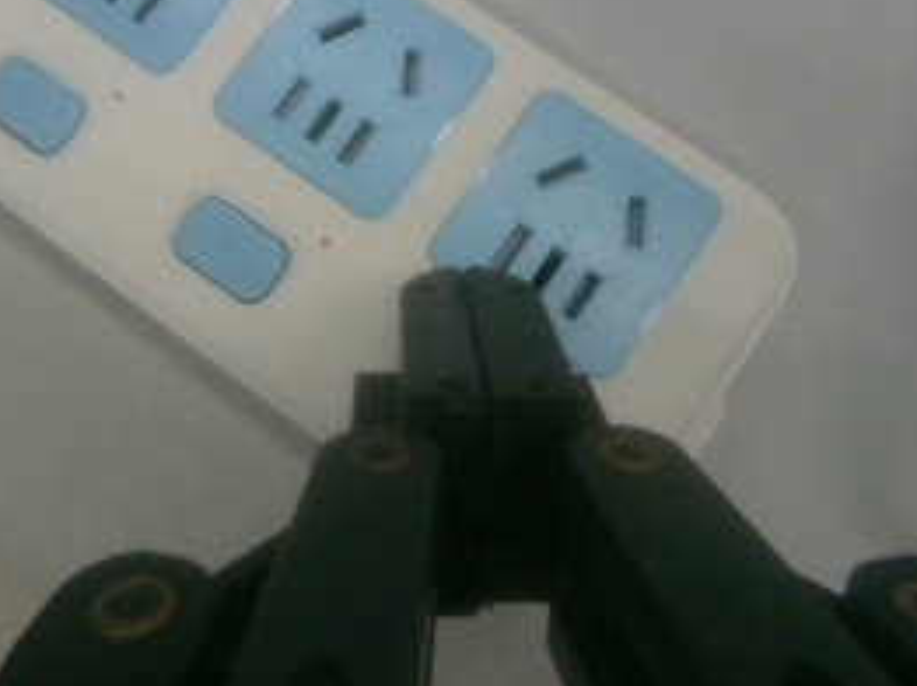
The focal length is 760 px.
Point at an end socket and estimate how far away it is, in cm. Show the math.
Location: (575, 232)
Edges: (488, 166), (670, 297)
Span in the image = sqrt((670 - 488)^2 + (297 - 166)^2) = 224 px
Physical span: about 3.4 cm
Distance from the camera = focal length * physical span / span in the image = 760 * 3.4 / 224 = 11.5 cm
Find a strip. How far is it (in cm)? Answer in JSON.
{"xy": [180, 85], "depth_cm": 12.3}
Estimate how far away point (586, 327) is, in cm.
11.5
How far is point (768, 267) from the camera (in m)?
0.116
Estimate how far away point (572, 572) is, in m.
0.071
